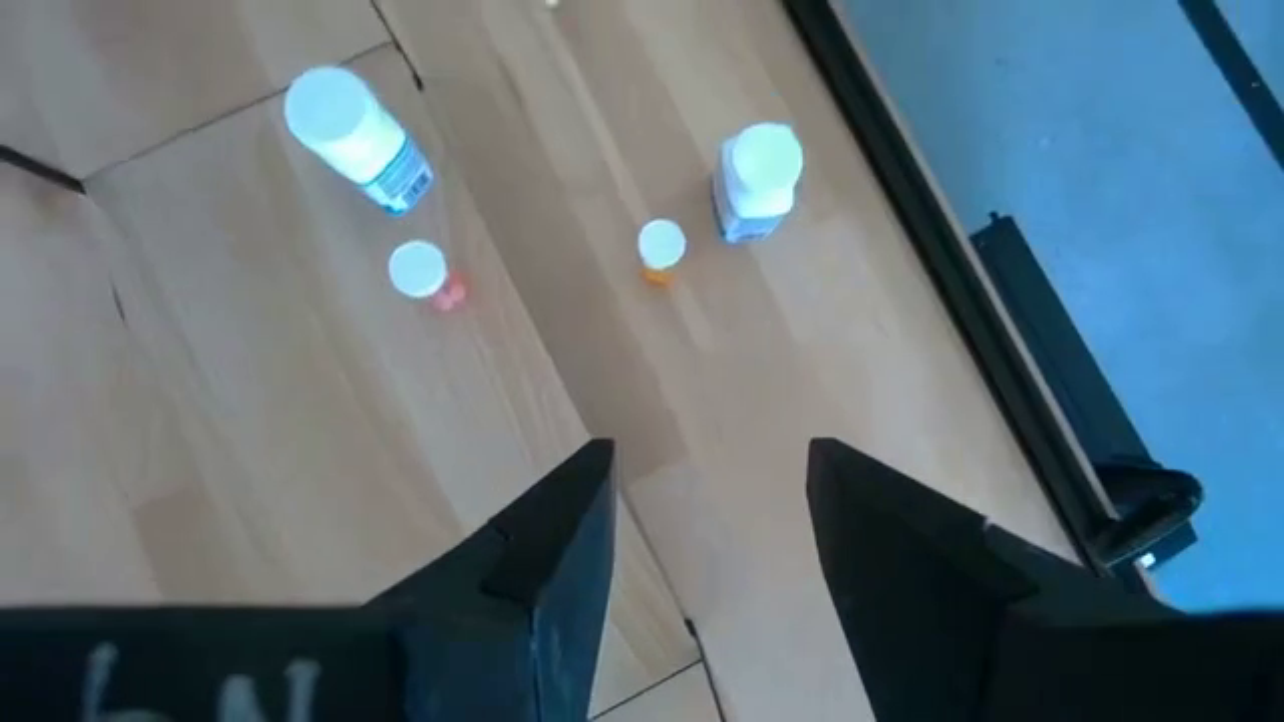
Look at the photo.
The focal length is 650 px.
1. I'm curious how wide the white cap near (416, 261) is.
1. 17 mm
2. 27 mm
2
2. What gripper opening do I need for the small white-capped bottle near (342, 123)?
1. 58 mm
2. 36 mm
2
3. Next: overall length of the small white-capped bottle near (342, 123).
1. 46 mm
2. 84 mm
2
4. i need the depth for the small white-capped bottle near (342, 123)
1. 296 mm
2. 79 mm
3. 123 mm
4. 191 mm
1
5. Report the depth value at the white cap near (416, 261).
1. 145 mm
2. 1481 mm
3. 683 mm
4. 315 mm
4
